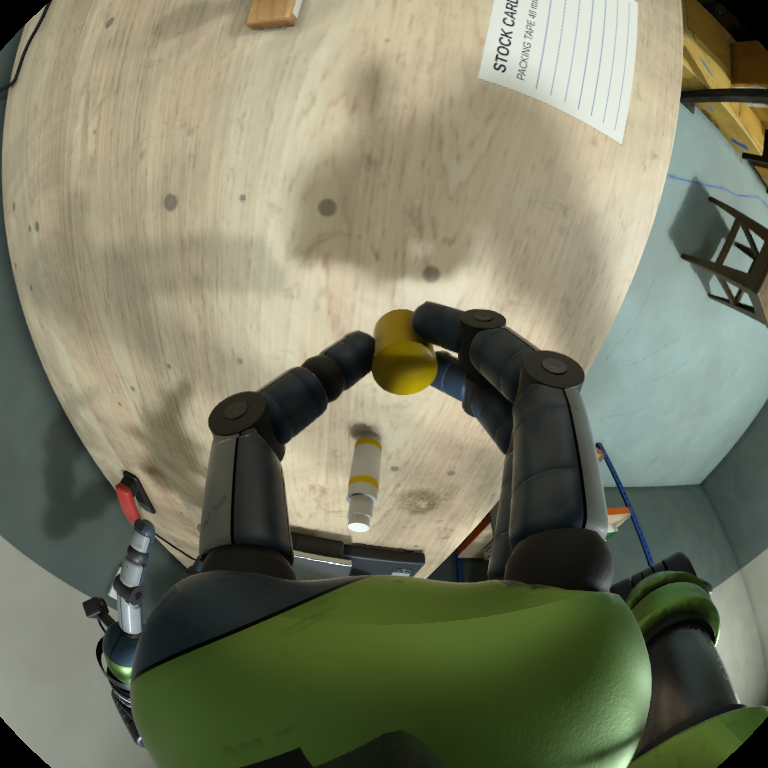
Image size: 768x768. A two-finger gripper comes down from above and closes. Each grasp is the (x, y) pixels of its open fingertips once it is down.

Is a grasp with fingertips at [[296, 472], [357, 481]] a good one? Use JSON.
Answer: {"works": false, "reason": "finger_hits_object"}

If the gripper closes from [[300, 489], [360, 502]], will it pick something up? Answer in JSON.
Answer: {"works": false, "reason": "finger_hits_object"}

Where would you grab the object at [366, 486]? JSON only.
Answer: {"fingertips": [[333, 488], [391, 496]]}

